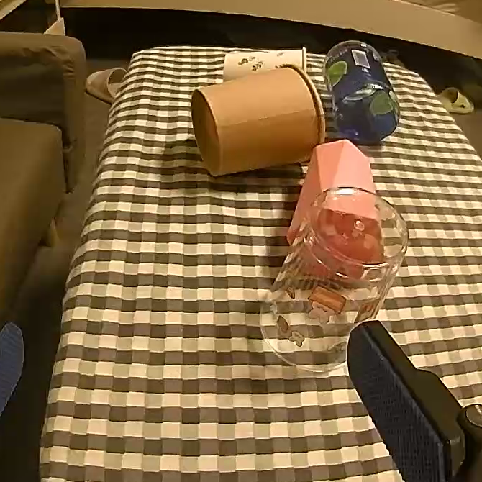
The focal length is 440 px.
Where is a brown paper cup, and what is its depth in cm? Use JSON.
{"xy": [258, 121], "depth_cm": 32.8}
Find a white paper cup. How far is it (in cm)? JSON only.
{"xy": [238, 62], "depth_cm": 41.8}
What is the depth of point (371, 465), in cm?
20.3
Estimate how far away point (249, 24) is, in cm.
163.9
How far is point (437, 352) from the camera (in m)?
0.254
